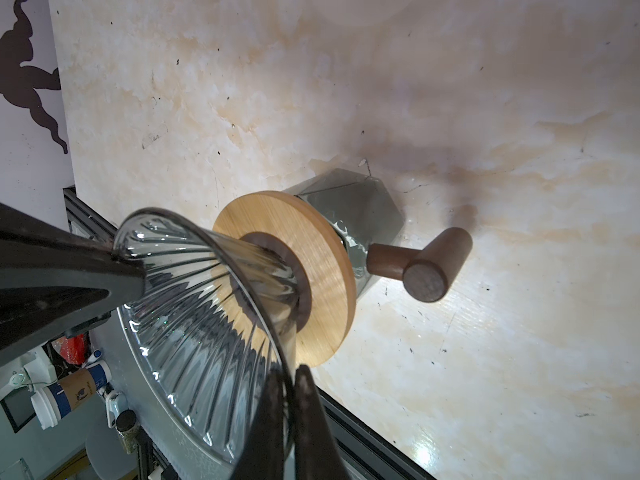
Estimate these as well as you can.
Compare the depth of the surface at [130, 36] and the surface at [220, 361]; which is closer to the camera? Answer in a sentence. I'd say the surface at [220, 361].
Depth comparison between the surface at [449, 358] and the surface at [391, 90]: which is farther? Answer in a sentence. I think the surface at [449, 358].
Please determine whether the surface at [269, 49] is closer to the camera than the surface at [141, 227]. Reply YES or NO. NO
